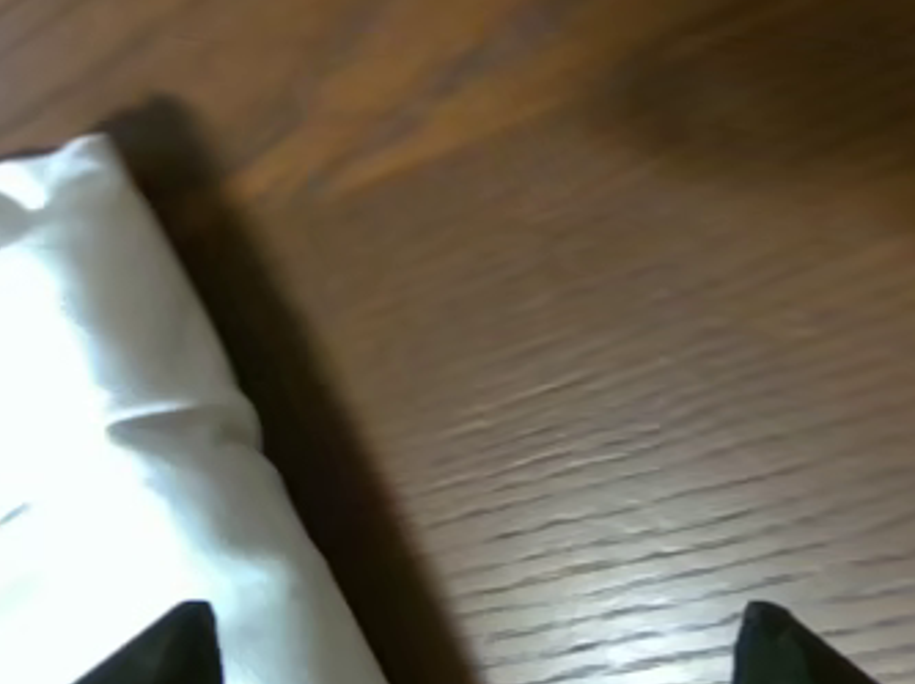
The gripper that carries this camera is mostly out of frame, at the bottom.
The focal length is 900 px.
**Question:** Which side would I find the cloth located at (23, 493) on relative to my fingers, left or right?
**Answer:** The answer is left.

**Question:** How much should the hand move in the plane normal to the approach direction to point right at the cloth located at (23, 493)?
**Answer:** It's 109 millimeters to the left and 49 millimeters down in the gripper's frame.

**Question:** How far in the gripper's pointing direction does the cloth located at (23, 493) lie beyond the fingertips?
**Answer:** Approximately 106 millimeters.

